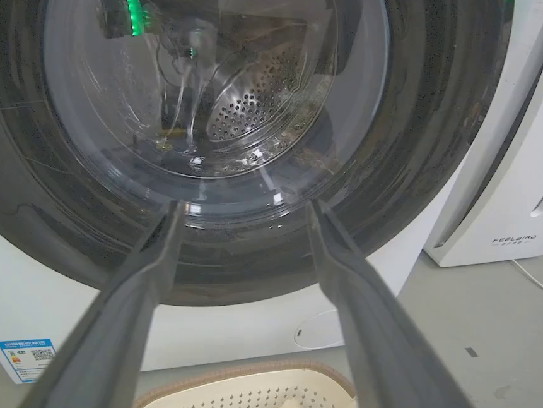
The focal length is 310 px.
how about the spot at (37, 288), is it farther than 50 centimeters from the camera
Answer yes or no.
No.
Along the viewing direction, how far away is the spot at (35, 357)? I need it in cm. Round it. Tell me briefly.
The spot at (35, 357) has a depth from the camera of 41 centimeters.
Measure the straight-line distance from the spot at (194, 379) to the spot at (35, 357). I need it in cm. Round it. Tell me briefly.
Straight-line distance, the spot at (194, 379) to the spot at (35, 357): 24 centimeters.
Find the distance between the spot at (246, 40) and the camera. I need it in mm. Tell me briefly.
From the viewpoint of this photo, the spot at (246, 40) is 294 millimeters away.
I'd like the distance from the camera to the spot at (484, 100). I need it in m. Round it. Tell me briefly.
The spot at (484, 100) lies at roughly 0.29 meters from the camera.
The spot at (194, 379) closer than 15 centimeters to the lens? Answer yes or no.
No.
